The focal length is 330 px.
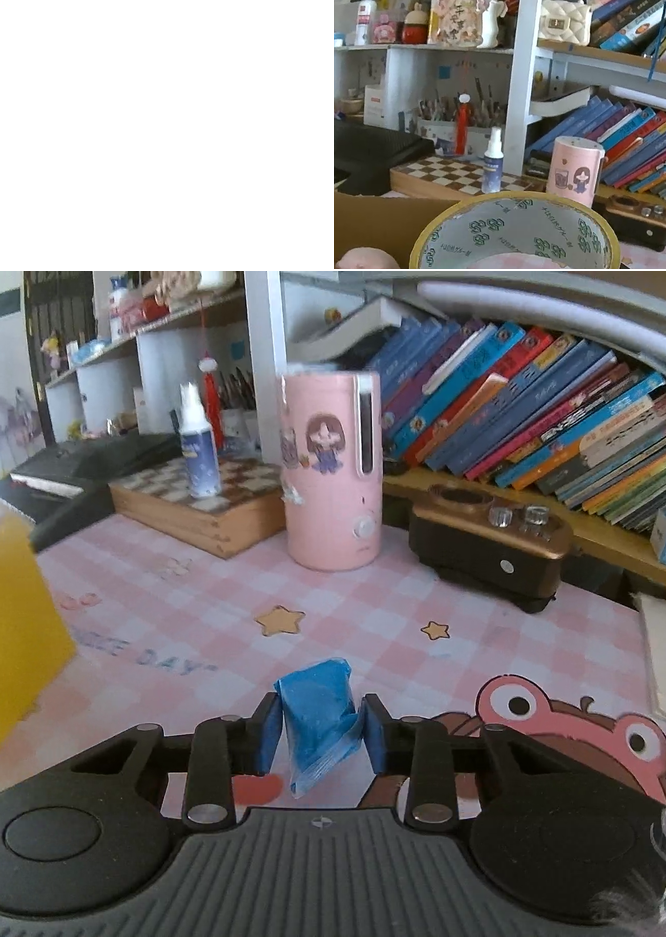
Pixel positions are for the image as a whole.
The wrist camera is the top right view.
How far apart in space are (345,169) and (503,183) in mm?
354

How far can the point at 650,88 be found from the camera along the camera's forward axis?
704 mm

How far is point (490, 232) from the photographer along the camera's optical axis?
6.17 inches

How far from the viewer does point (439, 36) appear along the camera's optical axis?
2.301ft

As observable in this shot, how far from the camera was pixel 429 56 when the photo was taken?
1.01 m

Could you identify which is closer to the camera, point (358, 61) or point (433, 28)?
point (433, 28)

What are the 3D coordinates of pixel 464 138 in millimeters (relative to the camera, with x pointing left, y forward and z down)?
(82, 739, 8)

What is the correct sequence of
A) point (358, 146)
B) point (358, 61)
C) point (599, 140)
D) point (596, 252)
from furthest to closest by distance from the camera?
1. point (358, 61)
2. point (358, 146)
3. point (599, 140)
4. point (596, 252)

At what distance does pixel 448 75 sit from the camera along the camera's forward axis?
1055 mm

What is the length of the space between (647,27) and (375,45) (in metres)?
0.70

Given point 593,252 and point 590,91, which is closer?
point 593,252

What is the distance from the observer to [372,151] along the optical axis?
73.7 cm

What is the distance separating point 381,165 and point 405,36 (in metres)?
0.35

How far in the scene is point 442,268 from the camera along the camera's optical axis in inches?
5.38

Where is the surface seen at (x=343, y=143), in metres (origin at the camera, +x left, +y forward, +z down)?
(0.405, 0.773, 0.011)

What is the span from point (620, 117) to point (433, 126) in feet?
1.65

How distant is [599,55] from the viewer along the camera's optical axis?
1.928 ft
